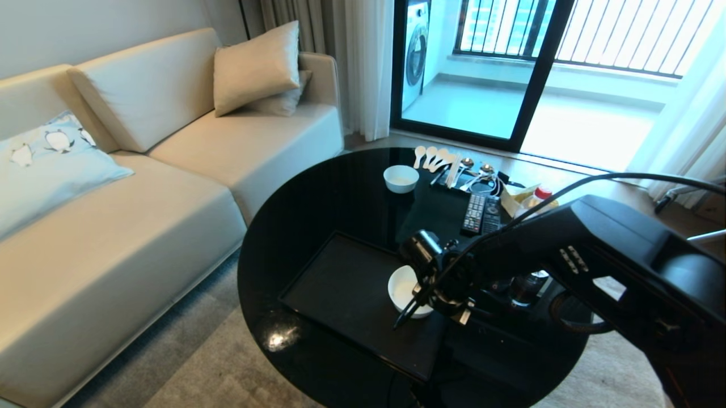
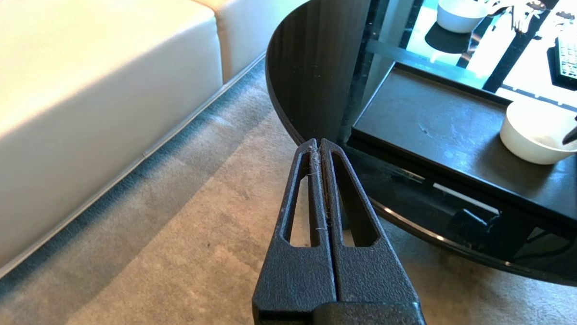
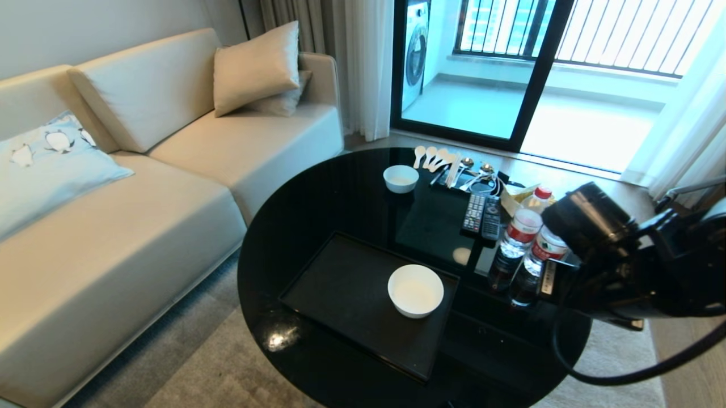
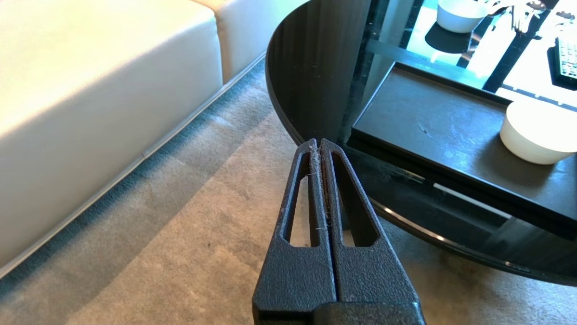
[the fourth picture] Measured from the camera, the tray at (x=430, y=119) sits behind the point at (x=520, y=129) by 74 mm.
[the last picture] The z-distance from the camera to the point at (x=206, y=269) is 809 mm.
